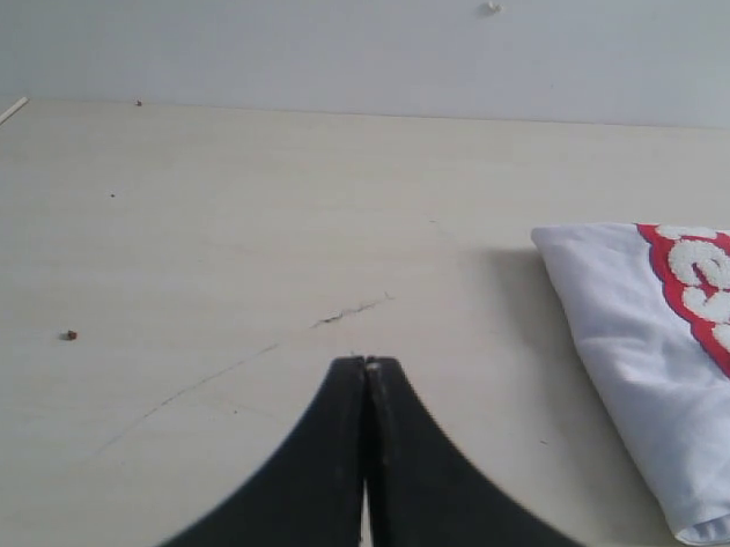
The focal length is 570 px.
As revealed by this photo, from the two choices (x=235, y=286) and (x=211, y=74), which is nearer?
(x=235, y=286)

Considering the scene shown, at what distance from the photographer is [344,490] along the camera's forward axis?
0.07 m

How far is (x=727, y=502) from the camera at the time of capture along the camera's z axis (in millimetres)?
262

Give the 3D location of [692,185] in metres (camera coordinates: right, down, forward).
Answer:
(0.324, -0.087, 0.568)

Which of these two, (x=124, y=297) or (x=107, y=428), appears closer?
(x=107, y=428)

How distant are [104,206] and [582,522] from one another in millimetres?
414

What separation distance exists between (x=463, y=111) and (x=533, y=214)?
0.21 meters

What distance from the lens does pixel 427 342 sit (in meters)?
0.37

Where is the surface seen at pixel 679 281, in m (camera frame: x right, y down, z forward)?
(0.209, 0.005, 0.383)

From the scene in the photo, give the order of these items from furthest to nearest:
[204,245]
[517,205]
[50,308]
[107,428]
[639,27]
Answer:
[639,27]
[517,205]
[204,245]
[50,308]
[107,428]

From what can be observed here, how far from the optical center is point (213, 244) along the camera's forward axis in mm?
444

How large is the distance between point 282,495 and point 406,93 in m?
0.62

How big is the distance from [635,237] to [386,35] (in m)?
0.34

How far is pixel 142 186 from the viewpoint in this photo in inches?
19.86

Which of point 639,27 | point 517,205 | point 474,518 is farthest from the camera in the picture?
point 639,27

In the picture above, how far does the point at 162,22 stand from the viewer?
23.04 inches

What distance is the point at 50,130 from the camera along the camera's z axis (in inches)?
22.91

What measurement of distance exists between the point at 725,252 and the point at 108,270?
0.43 m

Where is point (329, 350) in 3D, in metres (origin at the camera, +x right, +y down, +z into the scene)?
(-0.023, 0.049, 0.362)

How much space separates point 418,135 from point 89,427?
0.44m

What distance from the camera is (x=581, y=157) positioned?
1.982 ft

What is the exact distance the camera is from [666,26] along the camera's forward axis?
0.60 metres

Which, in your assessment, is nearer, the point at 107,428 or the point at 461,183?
the point at 107,428
